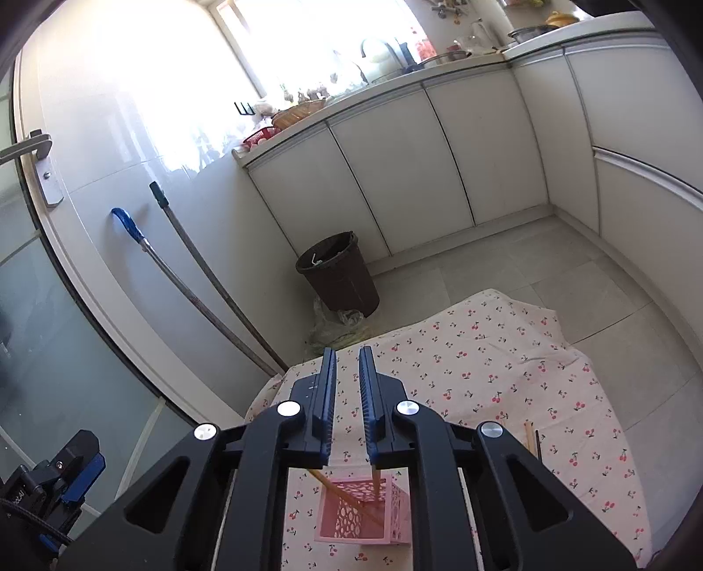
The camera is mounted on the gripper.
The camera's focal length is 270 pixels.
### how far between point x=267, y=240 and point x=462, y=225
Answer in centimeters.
82.4

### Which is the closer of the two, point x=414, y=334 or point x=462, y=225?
point x=414, y=334

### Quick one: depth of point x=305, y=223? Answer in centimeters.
115.5

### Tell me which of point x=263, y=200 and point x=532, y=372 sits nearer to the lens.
point x=532, y=372

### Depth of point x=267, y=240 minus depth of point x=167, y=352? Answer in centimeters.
65.4

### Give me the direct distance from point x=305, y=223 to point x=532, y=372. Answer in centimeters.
104.1

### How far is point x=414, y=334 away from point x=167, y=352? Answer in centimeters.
46.1

